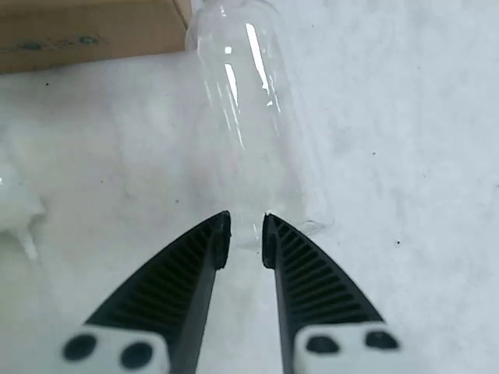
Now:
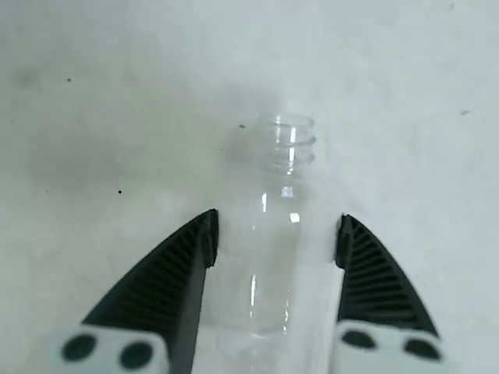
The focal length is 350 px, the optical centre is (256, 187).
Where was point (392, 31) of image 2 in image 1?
out of view
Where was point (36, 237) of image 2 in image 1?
hidden
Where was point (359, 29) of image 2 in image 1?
out of view
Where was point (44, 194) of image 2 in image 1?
hidden
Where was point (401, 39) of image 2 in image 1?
out of view
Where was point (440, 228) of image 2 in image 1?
out of view
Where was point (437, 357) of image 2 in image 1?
on the gripper
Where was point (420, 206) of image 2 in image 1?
out of view
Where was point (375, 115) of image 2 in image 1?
out of view
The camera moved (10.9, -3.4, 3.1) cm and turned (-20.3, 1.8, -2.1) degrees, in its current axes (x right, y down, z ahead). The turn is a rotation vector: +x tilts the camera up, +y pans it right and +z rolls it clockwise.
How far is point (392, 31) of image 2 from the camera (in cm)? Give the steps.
Same point in image 1: out of view, so can't triangulate
Depth by eye ≈ 13.5 cm
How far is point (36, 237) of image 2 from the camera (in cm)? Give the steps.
Same point in image 1: hidden, so can't triangulate
Depth by eye ≈ 15.9 cm
